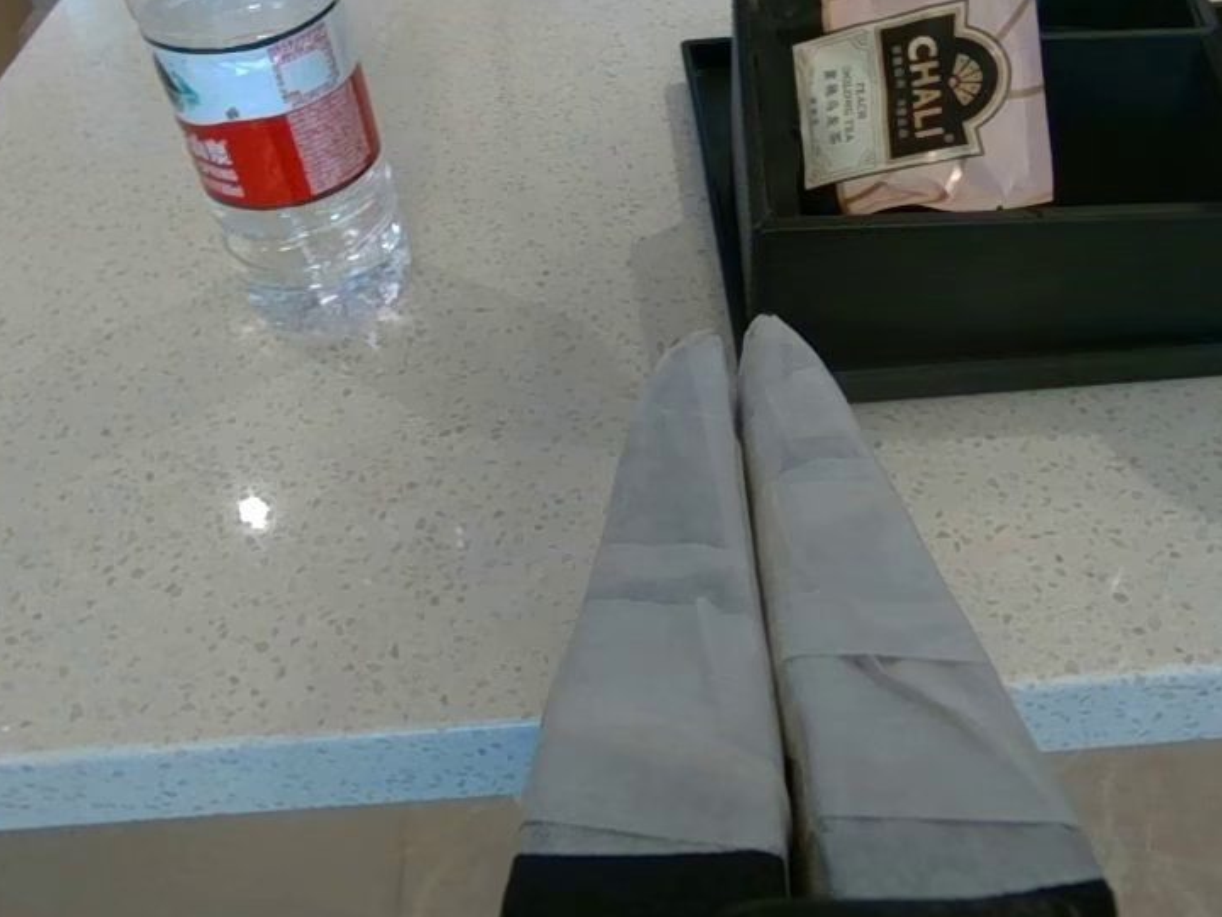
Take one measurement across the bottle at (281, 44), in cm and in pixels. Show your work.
Real size ~ 5.8 cm
Edge pixels: (164, 84), (350, 22)
Size in pixels = sqrt((350 - 164)**2 + (84 - 22)**2) = 196 px
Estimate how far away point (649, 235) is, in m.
0.45
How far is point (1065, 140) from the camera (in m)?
0.40
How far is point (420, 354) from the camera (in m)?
0.40
